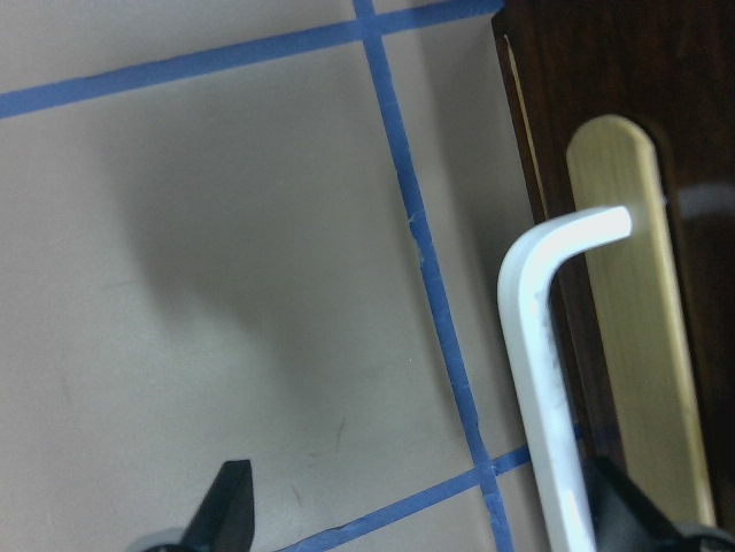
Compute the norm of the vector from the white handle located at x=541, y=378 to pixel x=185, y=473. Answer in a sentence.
The Euclidean distance from the white handle located at x=541, y=378 to pixel x=185, y=473 measures 17.5 cm.
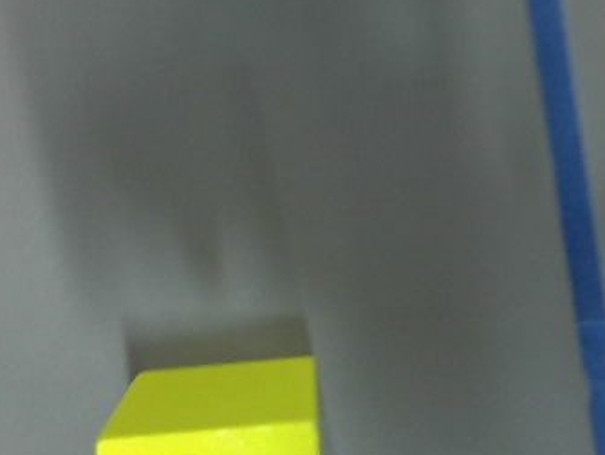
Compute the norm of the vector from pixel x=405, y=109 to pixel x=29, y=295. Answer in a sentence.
The Euclidean distance from pixel x=405, y=109 to pixel x=29, y=295 measures 11.6 cm.
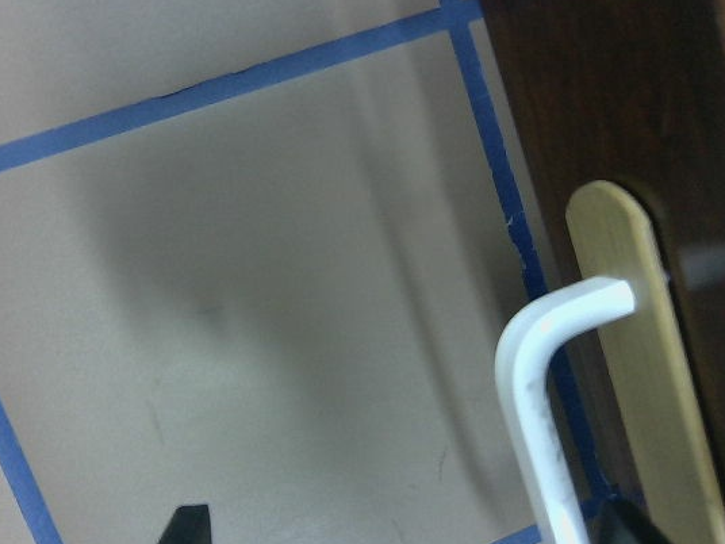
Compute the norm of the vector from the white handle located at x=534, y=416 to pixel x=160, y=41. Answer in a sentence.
The Euclidean distance from the white handle located at x=534, y=416 to pixel x=160, y=41 measures 20.7 cm.
